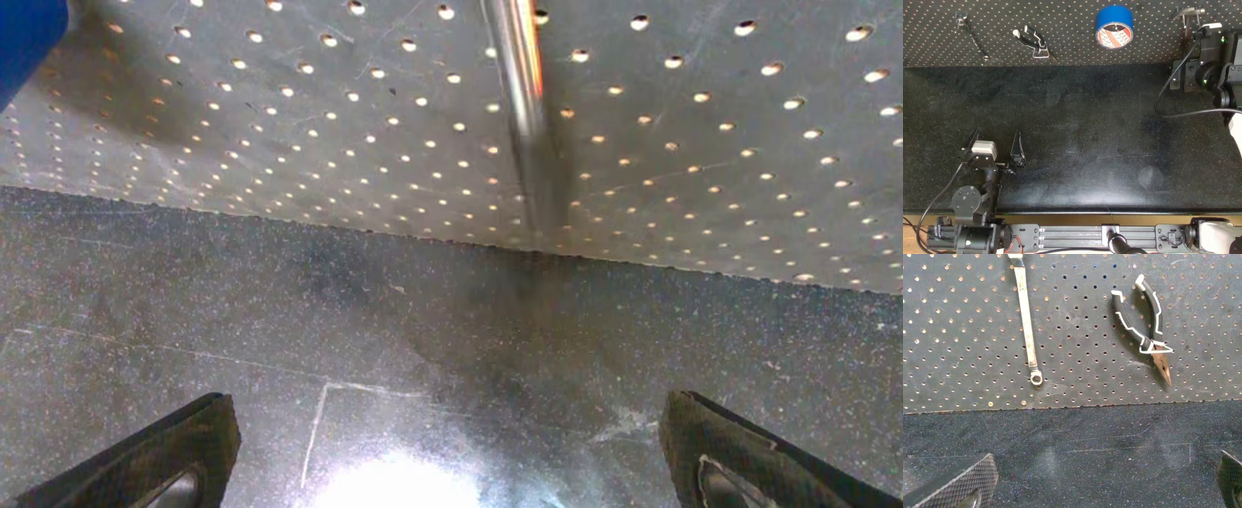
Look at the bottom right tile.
**Question:** The pliers at 1160,360 closer than 50cm to the fingertips?
[a] Yes [b] No
**Answer:** [a]

**Question:** How far in front of the tool tip does the wrench at 1027,317 sit along the gripper's axis, ignoring sideways offset?
[a] 12cm [b] 46cm [c] 88cm [d] 24cm
**Answer:** [d]

**Question:** Gripper vs the wrench at 1027,317 in the camera picture: move up or move down to point straight at it?
[a] down [b] up
**Answer:** [b]

**Question:** Is the gripper currently to the right of the wrench at 1027,317, so that it must move left?
[a] No [b] Yes
**Answer:** [b]

